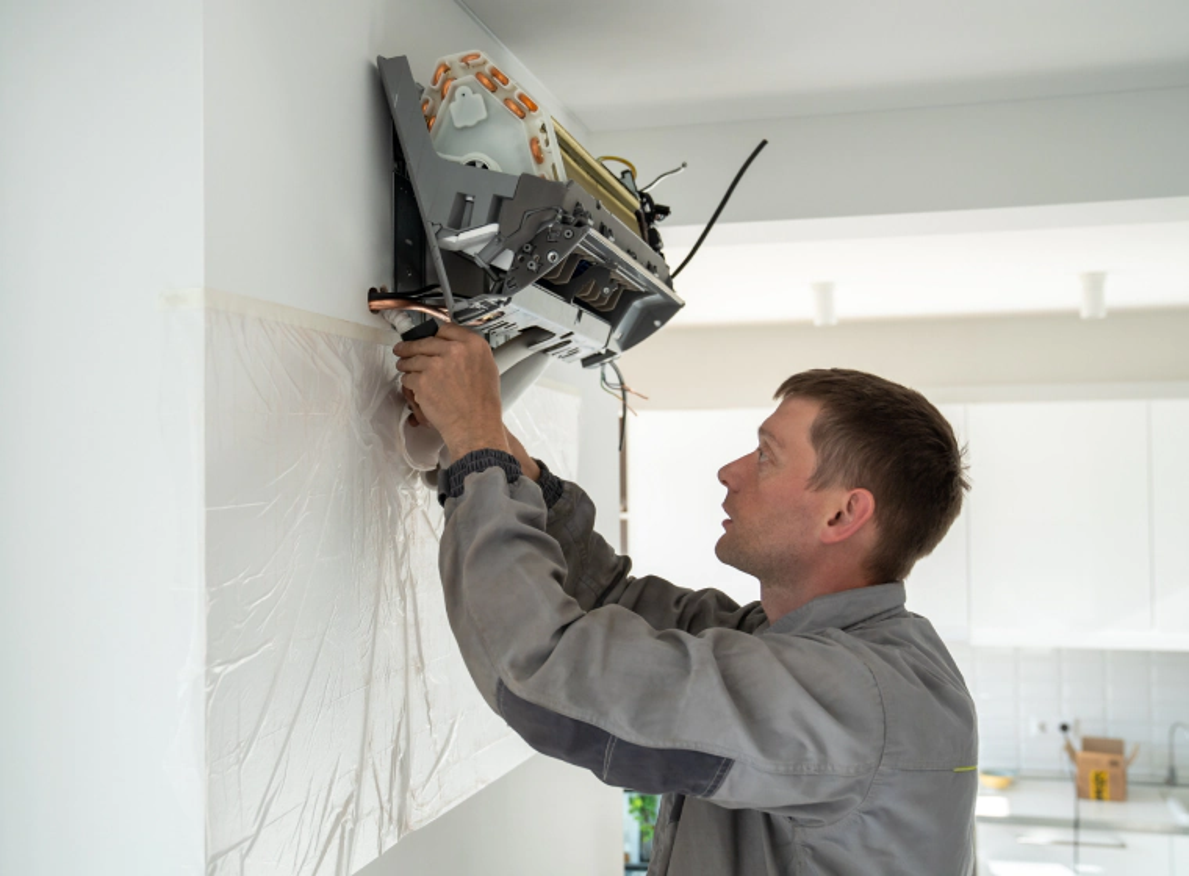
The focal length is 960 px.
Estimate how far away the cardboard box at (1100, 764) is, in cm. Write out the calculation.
Opposite edges: (1065, 749), (1137, 749)
True size ≈ 26.2 cm
Size in pixels = 1137 - 1065 = 72 px
Depth = focal length · true size / size in pixels = 960 · 26.2 / 72 = 349.3 cm
